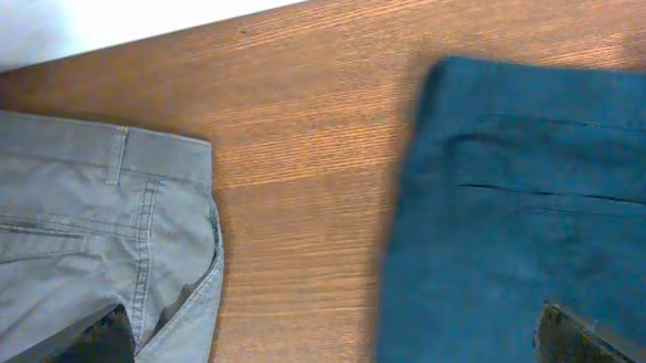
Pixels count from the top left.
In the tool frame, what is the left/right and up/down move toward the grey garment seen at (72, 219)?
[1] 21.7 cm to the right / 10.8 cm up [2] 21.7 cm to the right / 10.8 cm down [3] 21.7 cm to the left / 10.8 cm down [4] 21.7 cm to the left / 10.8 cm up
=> 3
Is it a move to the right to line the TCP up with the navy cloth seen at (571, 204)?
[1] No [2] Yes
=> 2
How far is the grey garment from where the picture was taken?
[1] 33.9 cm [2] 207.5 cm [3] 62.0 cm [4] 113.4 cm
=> 1
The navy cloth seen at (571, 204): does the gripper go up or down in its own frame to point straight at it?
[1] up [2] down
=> 2
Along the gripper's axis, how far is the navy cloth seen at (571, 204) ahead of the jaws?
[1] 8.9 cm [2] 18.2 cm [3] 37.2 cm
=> 2
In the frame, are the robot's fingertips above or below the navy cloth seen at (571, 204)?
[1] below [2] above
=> 1
